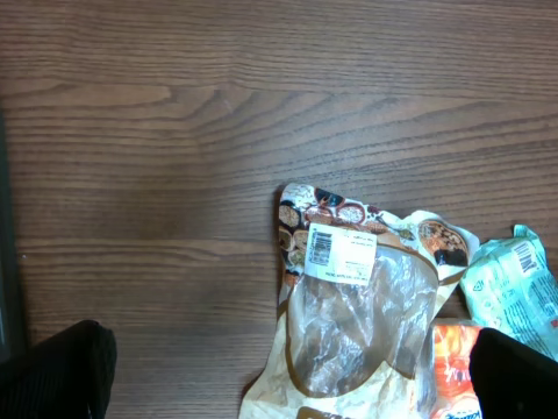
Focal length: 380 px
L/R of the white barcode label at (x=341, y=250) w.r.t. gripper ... Right
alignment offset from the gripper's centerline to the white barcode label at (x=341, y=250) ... Right by 1 inch / down by 3 inches
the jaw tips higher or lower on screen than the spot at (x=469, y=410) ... Higher
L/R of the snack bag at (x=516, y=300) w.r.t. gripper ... Right
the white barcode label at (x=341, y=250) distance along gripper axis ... 6 inches
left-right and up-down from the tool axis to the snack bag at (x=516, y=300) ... Right by 7 inches; down by 5 inches
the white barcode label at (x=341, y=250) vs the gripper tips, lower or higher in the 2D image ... Higher
